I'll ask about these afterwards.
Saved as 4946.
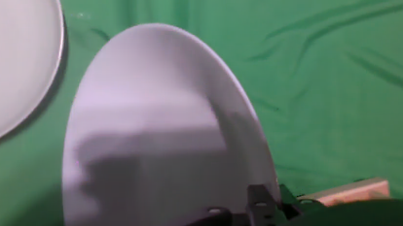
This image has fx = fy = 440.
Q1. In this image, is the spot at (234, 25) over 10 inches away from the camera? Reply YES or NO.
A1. YES.

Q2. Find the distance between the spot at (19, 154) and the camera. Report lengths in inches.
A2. 15.8 inches.

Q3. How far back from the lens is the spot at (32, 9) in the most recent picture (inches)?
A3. 14.5 inches.

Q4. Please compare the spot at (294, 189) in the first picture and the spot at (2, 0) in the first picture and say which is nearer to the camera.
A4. The spot at (2, 0) in the first picture.

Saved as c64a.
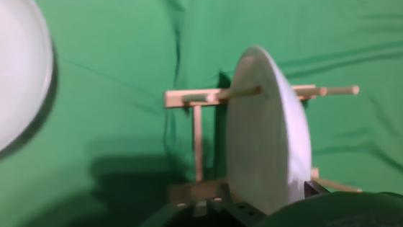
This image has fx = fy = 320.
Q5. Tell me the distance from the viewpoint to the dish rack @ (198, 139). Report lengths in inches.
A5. 15.7 inches.

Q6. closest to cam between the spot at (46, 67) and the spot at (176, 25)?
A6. The spot at (46, 67).

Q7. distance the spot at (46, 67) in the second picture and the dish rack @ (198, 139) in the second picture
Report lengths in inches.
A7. 7.2 inches.

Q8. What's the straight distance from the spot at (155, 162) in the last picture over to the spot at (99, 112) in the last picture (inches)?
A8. 3.4 inches.

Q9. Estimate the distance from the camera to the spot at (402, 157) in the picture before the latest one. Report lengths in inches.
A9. 20.4 inches.

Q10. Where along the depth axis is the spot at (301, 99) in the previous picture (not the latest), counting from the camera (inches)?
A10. 18.7 inches.

